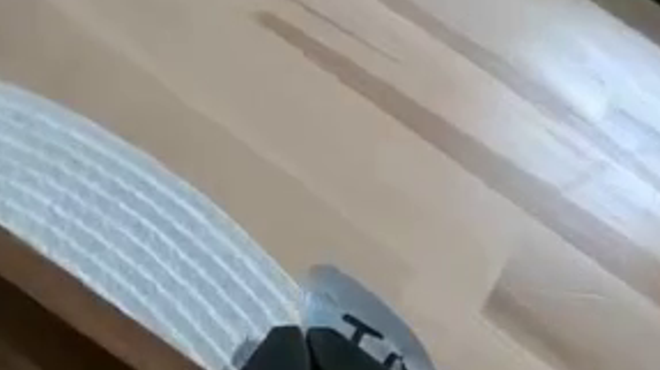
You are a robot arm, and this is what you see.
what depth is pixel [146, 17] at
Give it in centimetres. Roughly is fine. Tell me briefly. The camera is separated from pixel [146, 17] by 24 centimeters.
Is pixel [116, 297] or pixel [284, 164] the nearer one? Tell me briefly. Looking at pixel [116, 297] and pixel [284, 164], what sits nearer the lens is pixel [116, 297].
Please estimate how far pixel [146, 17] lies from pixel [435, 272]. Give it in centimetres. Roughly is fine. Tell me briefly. Between pixel [146, 17] and pixel [435, 272], the distance is 12 centimeters.
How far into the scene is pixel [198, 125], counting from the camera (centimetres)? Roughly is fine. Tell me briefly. Looking through the camera, pixel [198, 125] is about 22 centimeters away.
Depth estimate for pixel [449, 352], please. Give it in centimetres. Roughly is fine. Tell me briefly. The distance from the camera to pixel [449, 352] is 21 centimeters.
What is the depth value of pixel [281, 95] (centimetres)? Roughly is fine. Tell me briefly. The depth of pixel [281, 95] is 24 centimeters.
